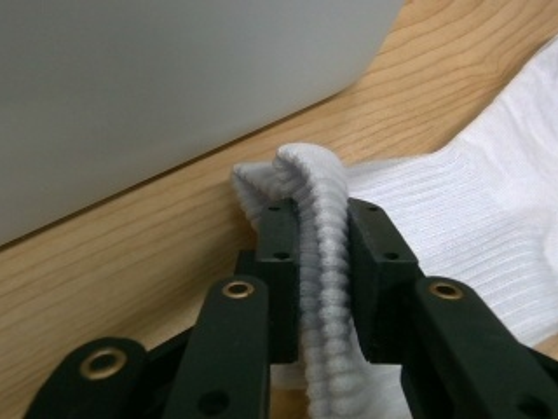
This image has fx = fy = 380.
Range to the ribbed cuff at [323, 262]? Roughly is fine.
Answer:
approximately 93 millimetres
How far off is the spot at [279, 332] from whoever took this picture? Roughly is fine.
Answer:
approximately 80 millimetres
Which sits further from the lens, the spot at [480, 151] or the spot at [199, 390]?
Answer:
the spot at [480, 151]
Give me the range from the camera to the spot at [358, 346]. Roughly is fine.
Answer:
approximately 88 millimetres
